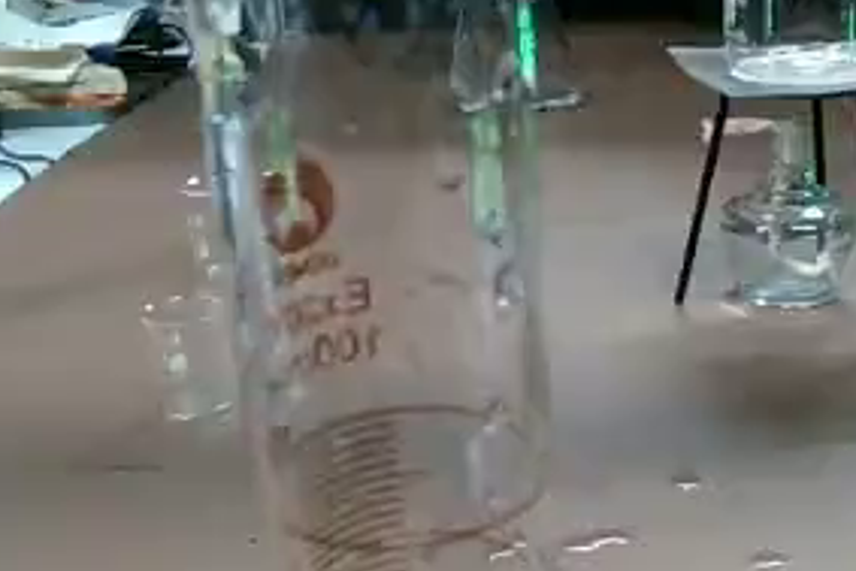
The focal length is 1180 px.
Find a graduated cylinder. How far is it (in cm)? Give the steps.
Pixel: (373, 394)
Endpoints: (256, 452), (546, 428)
Apparent size = sqrt((546 - 256)^2 + (452 - 428)^2) = 291 px
True size ≈ 3.1 cm
Distance from the camera = focal length * true size / apparent size = 1180 * 3.1 / 291 = 12.6 cm
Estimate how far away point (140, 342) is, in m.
0.633
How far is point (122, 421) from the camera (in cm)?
54.5
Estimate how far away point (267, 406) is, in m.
0.122
